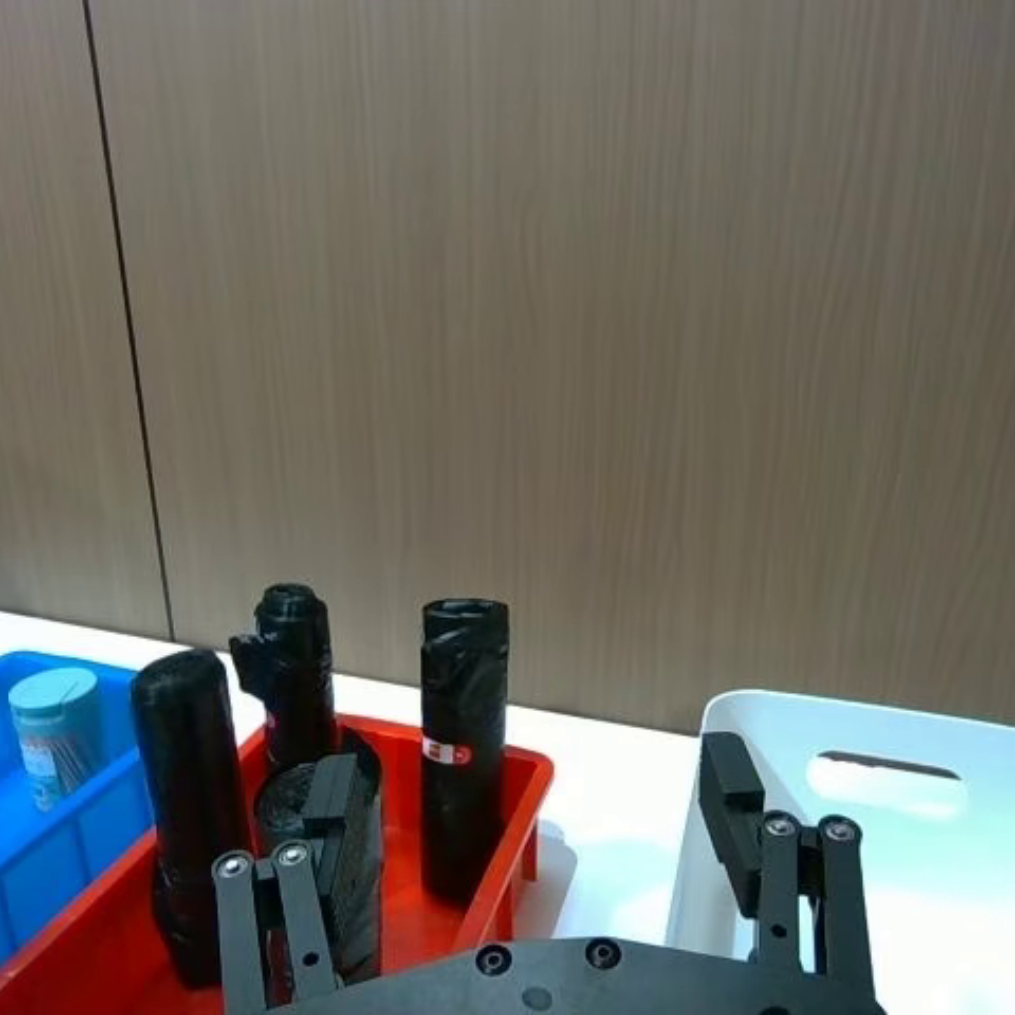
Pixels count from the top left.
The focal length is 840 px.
Jaw opening for the black roll at pixel (466,635), in centimetres?
around 4.1 centimeters
Give me the range from the camera to the black roll at pixel (466,635). (in centimetres)
around 41.9 centimeters
Please estimate the real-world length of the black roll at pixel (466,635), taking its longest visible dimension. (in centimetres)
around 16.2 centimeters
